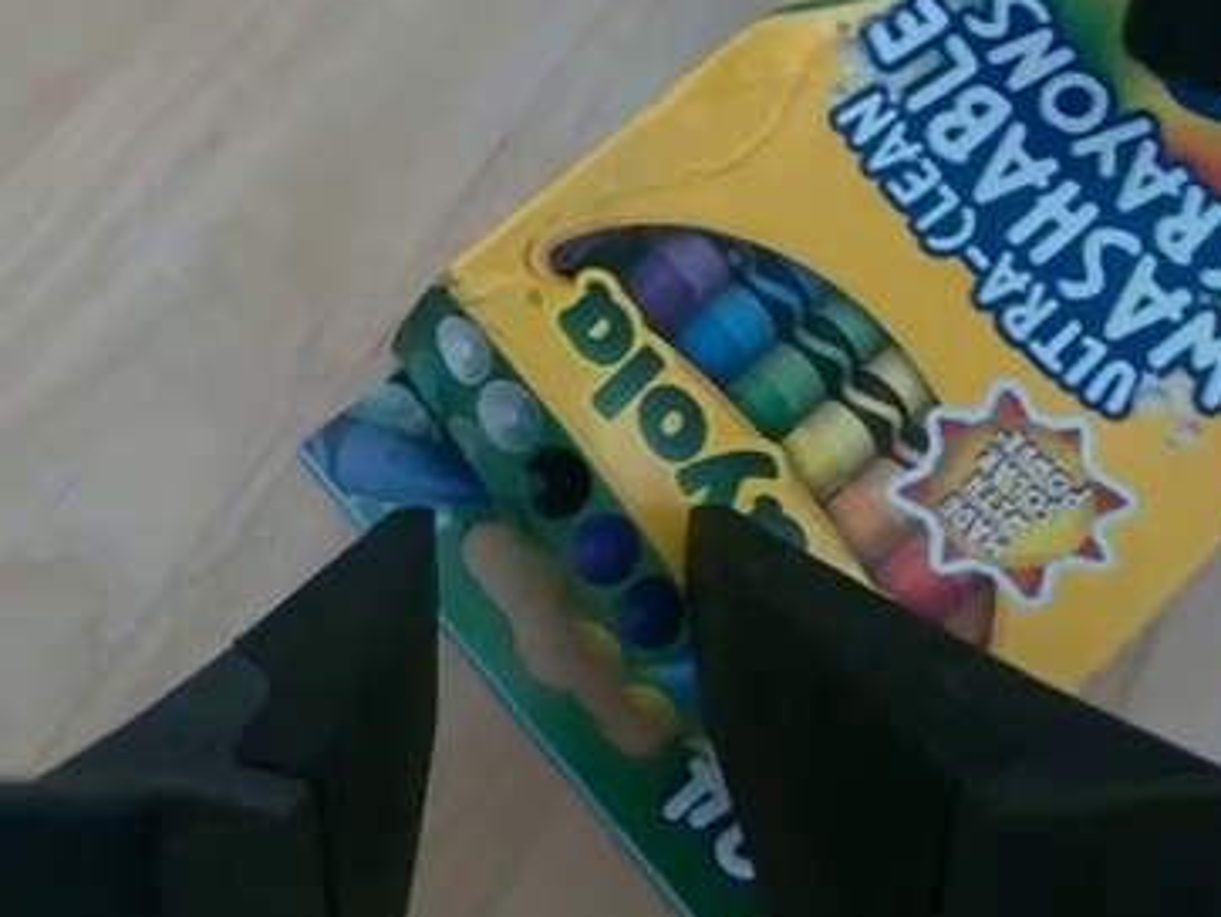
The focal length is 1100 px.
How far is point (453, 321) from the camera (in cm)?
11.6
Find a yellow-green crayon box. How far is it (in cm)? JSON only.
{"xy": [966, 294], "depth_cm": 11.8}
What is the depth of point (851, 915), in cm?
7.2
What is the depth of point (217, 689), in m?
0.07
